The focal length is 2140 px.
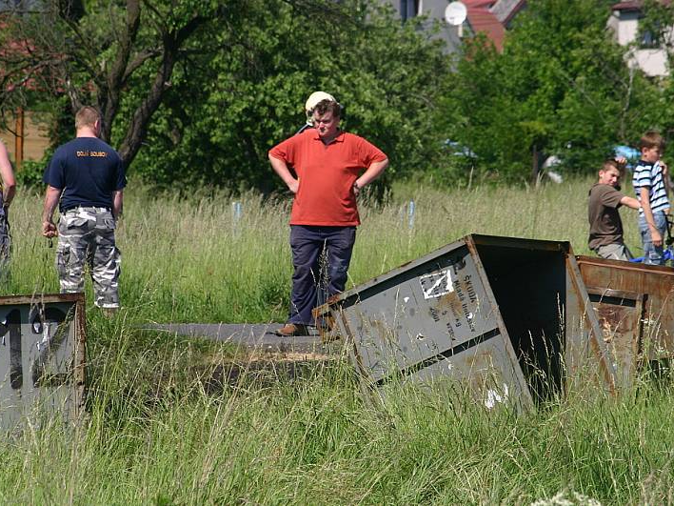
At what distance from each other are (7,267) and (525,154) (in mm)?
51436

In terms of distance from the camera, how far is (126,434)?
10.7 meters

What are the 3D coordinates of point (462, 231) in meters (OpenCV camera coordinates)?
(1.61, -0.28, 27.47)

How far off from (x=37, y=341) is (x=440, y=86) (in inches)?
2686

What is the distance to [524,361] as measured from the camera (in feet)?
44.3

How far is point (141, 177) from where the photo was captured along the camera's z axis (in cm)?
5059

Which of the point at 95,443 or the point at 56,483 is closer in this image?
the point at 56,483

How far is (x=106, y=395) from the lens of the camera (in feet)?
36.7

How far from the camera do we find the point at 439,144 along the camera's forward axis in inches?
2484

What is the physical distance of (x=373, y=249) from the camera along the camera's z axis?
975 inches

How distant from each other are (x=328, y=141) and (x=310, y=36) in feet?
88.7

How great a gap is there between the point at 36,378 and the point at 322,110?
22.1 ft

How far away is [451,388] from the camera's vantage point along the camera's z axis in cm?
1123

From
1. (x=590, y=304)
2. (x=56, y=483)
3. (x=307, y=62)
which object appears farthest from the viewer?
(x=307, y=62)

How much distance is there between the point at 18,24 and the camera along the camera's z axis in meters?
33.3

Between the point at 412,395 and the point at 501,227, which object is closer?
the point at 412,395

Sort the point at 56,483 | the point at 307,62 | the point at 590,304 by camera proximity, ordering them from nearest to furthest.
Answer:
the point at 56,483 < the point at 590,304 < the point at 307,62

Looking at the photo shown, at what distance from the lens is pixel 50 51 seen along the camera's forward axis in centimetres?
3442

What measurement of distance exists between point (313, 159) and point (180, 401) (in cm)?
586

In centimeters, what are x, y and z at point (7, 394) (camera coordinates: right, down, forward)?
(-156, 67, 1016)

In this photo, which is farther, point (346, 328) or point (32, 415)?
point (346, 328)

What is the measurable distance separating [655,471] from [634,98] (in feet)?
148

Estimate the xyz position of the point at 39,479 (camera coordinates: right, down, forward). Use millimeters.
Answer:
(-1162, 885, 8371)
